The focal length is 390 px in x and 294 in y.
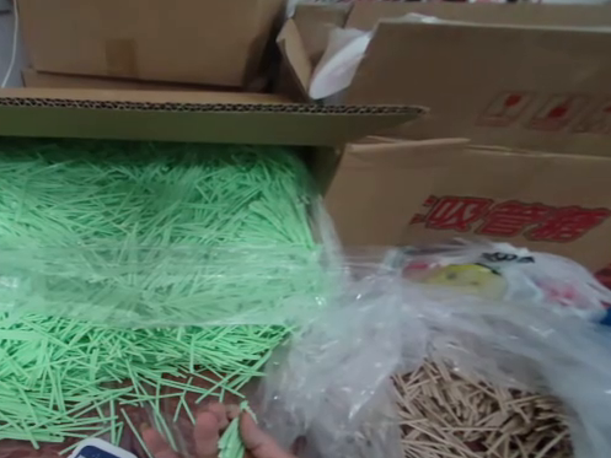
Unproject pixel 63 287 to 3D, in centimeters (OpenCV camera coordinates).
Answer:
(-27.5, 7.9, 39.8)

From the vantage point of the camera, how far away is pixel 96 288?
1.325 feet

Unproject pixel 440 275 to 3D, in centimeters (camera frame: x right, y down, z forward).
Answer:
(18.1, 9.4, 65.5)

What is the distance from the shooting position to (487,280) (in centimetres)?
62.2

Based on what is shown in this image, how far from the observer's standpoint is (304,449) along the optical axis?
14.15 inches

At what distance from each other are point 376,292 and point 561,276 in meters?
0.369

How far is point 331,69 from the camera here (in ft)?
1.885

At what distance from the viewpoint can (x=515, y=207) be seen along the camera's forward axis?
700 mm

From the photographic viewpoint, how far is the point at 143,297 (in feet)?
1.284

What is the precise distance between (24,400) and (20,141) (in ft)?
1.452

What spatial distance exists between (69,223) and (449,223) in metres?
0.555

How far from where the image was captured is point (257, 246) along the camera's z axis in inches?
18.32

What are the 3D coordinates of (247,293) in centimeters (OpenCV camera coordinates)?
(-5.8, 9.0, 43.4)

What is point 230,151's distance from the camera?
0.550m

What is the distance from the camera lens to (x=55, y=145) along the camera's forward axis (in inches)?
19.46
